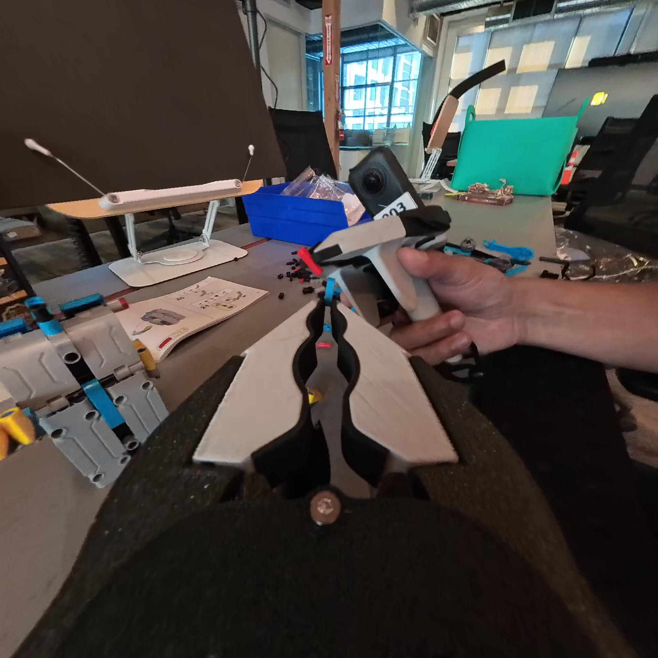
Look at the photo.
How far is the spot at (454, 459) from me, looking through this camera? Roughly 2.5 inches.
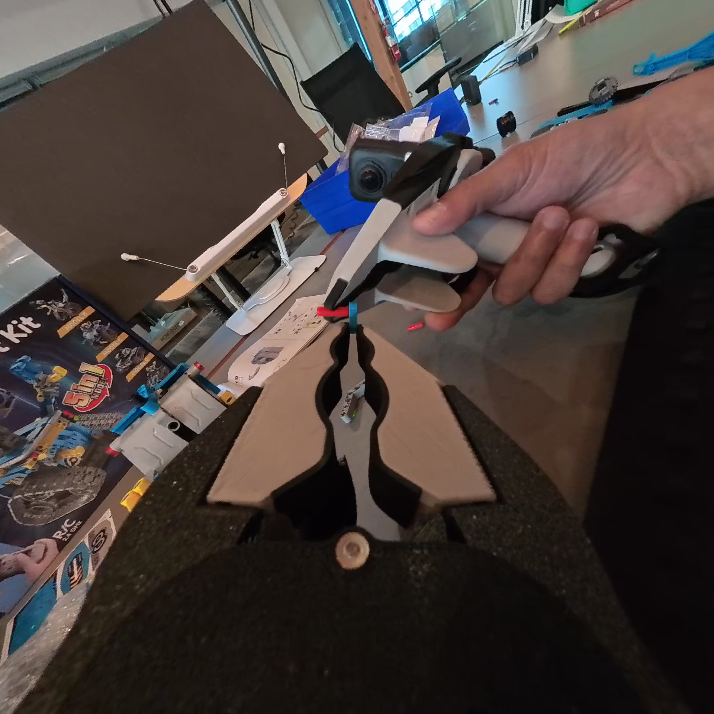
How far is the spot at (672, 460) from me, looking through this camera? Roughly 4.7 inches.
